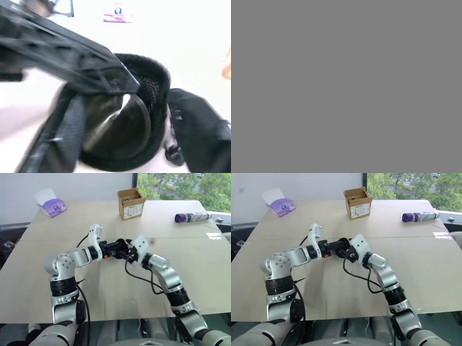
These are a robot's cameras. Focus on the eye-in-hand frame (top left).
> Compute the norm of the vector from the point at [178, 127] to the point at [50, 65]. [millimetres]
about 68 millimeters
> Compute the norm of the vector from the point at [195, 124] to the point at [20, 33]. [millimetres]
about 88 millimeters
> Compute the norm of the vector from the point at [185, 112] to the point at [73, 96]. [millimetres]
about 52 millimeters
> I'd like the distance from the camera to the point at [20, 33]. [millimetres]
about 66 millimeters
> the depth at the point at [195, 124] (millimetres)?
about 62 millimeters
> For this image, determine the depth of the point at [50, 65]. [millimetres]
about 66 millimeters
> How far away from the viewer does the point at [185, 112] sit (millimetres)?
about 67 millimeters
